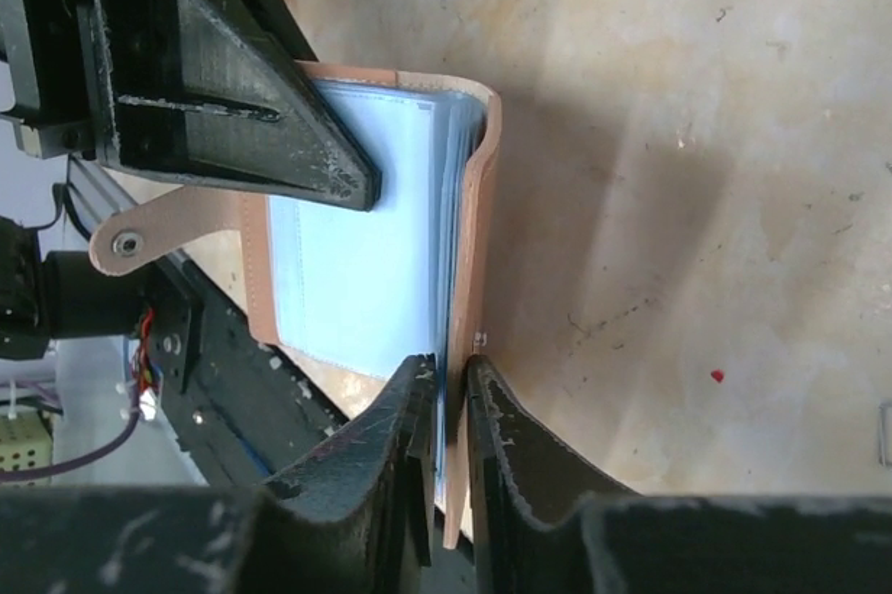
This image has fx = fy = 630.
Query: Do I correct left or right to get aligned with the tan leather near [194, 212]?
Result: left
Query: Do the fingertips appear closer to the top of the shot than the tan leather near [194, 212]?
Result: no
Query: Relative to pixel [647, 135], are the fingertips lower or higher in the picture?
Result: lower
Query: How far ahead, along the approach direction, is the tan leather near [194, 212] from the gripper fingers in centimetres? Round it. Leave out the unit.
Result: 7
